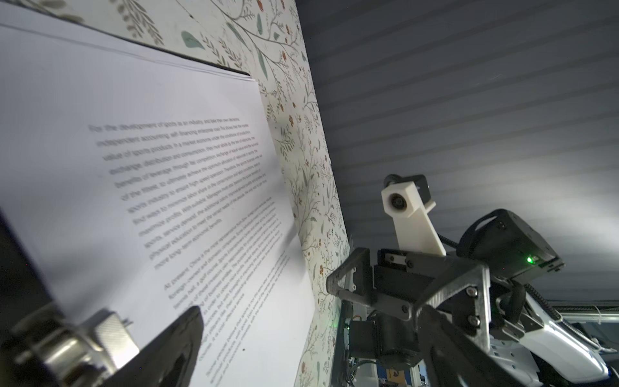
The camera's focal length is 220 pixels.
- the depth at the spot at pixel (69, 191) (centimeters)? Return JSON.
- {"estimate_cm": 9}
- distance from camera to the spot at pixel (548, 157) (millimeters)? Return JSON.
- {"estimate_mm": 513}
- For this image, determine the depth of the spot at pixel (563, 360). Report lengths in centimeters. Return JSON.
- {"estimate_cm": 31}
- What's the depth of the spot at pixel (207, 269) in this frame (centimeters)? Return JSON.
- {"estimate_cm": 16}
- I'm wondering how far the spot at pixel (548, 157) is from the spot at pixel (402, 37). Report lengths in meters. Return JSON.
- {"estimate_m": 0.43}
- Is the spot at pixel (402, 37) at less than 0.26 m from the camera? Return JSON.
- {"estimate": false}
